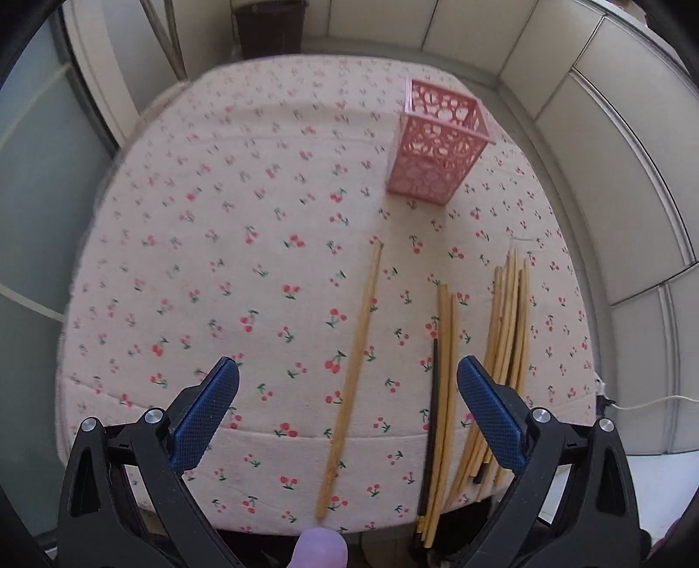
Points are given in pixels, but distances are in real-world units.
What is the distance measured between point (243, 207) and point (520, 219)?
0.32 meters

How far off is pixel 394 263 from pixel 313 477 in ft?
0.63

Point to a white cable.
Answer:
(646, 404)

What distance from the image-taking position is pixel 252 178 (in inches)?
9.81

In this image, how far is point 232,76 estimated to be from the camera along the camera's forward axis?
0.32 metres

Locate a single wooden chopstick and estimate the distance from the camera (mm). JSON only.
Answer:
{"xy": [351, 375], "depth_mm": 200}

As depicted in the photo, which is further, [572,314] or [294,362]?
[572,314]

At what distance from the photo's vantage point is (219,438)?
0.17 metres

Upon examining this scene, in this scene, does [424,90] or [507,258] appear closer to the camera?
[424,90]

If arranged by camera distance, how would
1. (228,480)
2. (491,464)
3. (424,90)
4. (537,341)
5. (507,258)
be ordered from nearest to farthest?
(228,480), (491,464), (424,90), (537,341), (507,258)

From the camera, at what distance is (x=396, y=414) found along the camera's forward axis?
19.3 centimetres

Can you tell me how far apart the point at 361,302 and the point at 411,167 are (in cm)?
13.1

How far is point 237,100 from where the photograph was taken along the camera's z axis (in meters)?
0.29

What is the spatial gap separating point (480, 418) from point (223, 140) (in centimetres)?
35.3

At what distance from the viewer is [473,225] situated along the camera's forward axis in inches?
10.36

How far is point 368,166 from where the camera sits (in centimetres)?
27.2

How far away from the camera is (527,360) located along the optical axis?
0.720ft

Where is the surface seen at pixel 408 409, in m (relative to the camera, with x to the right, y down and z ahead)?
(0.047, 0.099, 0.195)

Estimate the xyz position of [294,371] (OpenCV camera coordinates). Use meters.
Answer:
(-0.042, 0.065, 0.195)

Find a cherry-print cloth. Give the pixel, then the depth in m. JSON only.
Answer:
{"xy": [227, 261], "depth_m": 0.217}

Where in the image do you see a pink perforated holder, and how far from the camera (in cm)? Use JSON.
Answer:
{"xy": [437, 148], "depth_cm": 19.8}
